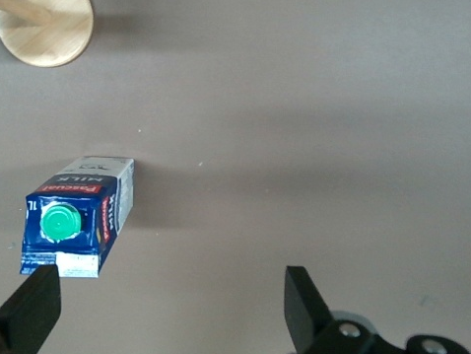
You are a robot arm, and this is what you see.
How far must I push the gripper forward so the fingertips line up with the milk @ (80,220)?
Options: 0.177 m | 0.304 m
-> 0.177 m
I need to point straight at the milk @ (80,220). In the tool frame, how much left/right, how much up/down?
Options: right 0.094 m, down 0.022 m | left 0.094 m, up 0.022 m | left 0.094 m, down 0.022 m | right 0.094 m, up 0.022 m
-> left 0.094 m, down 0.022 m
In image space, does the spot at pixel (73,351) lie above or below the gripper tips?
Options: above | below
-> below
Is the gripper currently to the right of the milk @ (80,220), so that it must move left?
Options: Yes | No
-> Yes
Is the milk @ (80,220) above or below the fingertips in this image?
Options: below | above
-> above
